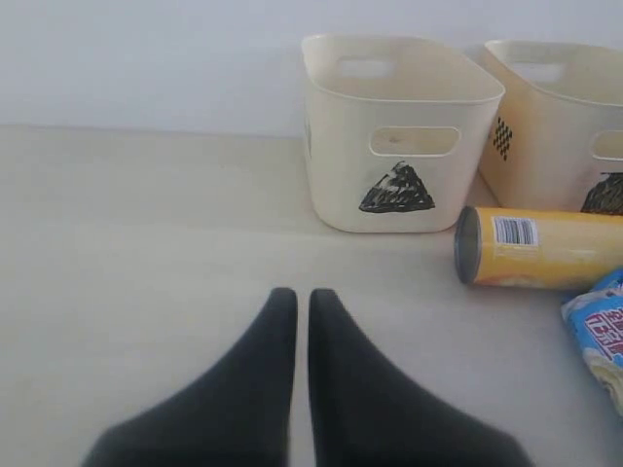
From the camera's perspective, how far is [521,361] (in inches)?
13.97

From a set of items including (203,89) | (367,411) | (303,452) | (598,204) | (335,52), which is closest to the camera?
(367,411)

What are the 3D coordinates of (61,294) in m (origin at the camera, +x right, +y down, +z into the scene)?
(-0.204, 0.068, 0.398)

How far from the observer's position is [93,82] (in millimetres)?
657

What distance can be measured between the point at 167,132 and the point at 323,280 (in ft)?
1.279

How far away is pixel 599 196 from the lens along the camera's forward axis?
479 mm

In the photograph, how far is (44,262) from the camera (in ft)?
1.415

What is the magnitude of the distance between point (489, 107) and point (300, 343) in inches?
14.62

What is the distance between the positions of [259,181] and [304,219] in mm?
99

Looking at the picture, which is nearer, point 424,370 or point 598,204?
point 424,370

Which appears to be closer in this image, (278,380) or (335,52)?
(278,380)

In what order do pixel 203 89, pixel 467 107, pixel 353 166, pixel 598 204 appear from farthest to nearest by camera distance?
pixel 203 89
pixel 598 204
pixel 353 166
pixel 467 107

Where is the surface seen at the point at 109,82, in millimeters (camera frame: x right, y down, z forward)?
(-272, -177, 658)

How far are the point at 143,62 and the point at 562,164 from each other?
521mm

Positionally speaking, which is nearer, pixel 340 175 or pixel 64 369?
pixel 64 369

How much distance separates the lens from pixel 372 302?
40.4 cm

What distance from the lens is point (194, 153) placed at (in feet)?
2.105

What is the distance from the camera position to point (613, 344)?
303 mm

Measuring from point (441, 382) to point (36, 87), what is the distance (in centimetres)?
63.6

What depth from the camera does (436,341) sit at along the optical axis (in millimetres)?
369

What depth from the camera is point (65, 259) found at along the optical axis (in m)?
0.436

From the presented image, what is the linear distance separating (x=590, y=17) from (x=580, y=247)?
0.409 metres

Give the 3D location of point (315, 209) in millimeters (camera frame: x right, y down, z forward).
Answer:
(7, -2, 510)
